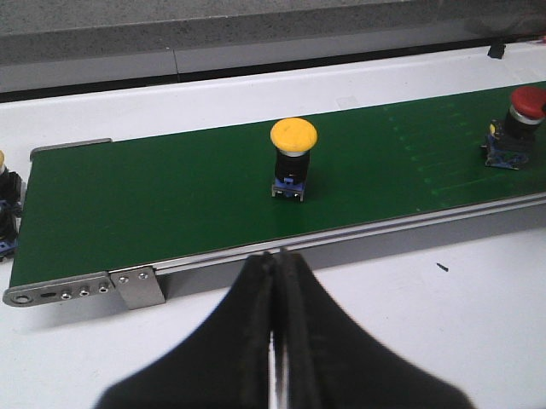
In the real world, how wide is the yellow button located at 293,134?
Maybe 3.6 centimeters.
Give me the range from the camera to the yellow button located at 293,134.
32.9 centimeters or so.
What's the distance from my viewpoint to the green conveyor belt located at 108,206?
The depth is 37.6 centimeters.
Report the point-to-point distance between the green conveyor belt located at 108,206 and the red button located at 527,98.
Estimated: 37.9 centimeters.
